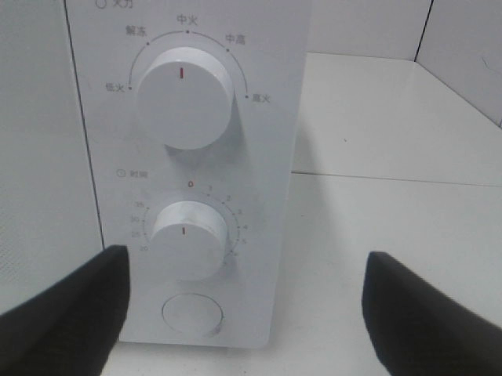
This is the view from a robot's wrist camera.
Relative to the hand, does the round button fall on the left or right?
left
From the wrist camera's point of view, how high or low is the round button relative to the gripper's aim in millimetres? Count down as positive.
+90
How far to go forward till I'm level with the round button in millimetres?
88
